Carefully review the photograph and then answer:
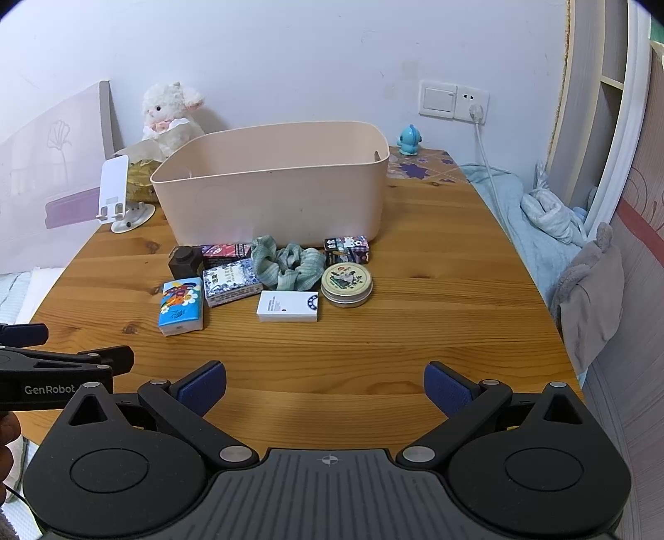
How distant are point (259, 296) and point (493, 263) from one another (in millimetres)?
304

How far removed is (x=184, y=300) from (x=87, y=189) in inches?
27.50

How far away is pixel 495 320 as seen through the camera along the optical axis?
1.018 ft

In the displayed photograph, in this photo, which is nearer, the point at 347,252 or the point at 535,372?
the point at 535,372

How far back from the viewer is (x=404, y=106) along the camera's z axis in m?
0.618

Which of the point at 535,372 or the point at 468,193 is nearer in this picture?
the point at 535,372

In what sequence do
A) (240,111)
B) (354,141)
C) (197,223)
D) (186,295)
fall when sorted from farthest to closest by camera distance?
(240,111), (354,141), (197,223), (186,295)

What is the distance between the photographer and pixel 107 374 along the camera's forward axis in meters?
0.136

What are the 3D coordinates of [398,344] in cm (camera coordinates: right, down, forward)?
(6.5, 4.9, 29.5)

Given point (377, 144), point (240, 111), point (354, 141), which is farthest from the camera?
point (240, 111)

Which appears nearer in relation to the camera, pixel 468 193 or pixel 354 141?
pixel 354 141

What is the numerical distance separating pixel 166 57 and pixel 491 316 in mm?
849

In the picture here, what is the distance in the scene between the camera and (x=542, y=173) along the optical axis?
25.64 inches

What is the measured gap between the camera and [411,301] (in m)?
0.334

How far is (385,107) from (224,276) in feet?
1.843

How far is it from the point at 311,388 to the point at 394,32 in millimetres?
705

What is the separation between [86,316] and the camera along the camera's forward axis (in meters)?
0.326

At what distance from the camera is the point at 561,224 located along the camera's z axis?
0.525 meters

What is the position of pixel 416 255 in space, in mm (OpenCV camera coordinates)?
(109, -49, 388)

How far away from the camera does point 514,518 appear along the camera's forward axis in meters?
0.035

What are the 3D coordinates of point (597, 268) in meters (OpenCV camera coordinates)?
(0.463, -0.044, 0.393)

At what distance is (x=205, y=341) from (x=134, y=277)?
18.1cm

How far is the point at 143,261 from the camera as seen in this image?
15.80 inches
